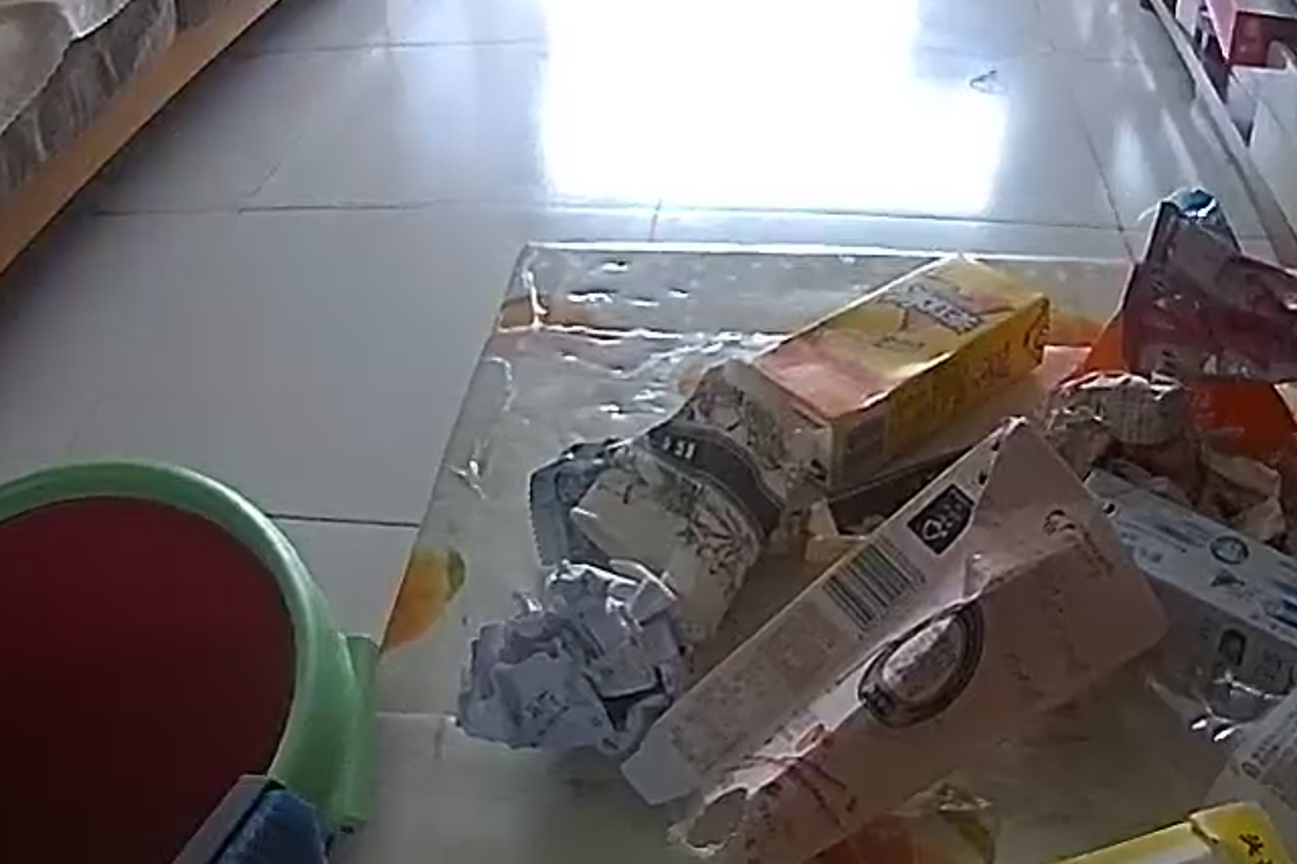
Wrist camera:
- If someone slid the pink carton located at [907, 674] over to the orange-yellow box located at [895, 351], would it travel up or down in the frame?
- up
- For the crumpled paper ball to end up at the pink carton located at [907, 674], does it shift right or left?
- right
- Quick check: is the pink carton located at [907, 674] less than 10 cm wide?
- yes
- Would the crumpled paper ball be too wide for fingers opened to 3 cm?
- yes
